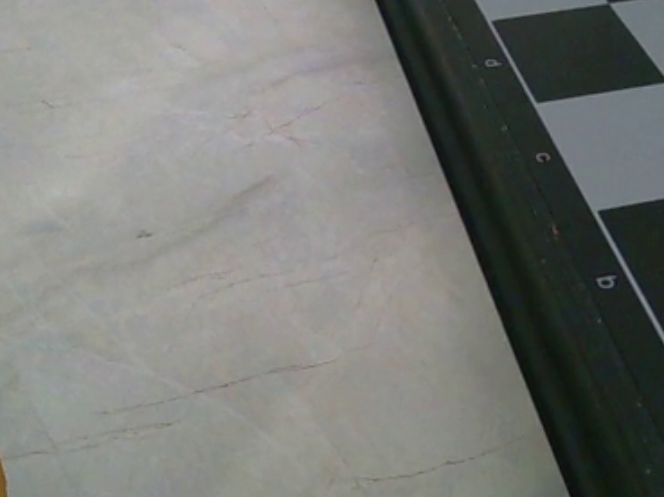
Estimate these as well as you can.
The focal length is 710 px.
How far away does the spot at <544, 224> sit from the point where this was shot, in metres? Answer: 0.170m
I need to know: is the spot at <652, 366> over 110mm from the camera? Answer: Yes
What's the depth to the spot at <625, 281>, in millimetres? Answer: 159mm
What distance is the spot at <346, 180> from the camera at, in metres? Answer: 0.235m
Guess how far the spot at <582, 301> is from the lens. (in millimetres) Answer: 156mm
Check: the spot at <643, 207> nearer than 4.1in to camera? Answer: No
